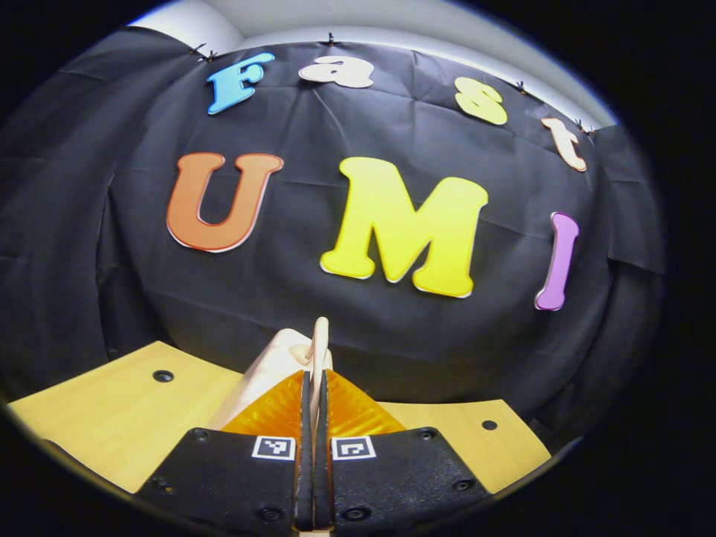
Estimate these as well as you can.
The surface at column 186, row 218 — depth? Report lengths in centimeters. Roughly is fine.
About 45 centimeters.
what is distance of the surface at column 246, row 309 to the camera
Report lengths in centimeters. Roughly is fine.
47 centimeters or so.
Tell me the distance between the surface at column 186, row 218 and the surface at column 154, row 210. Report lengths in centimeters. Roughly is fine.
The distance is about 13 centimeters.
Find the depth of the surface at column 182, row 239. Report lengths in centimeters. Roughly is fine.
Somewhere near 45 centimeters.
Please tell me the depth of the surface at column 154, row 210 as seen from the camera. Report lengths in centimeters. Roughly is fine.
Estimated at 44 centimeters.
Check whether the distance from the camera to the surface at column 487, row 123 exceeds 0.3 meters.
yes
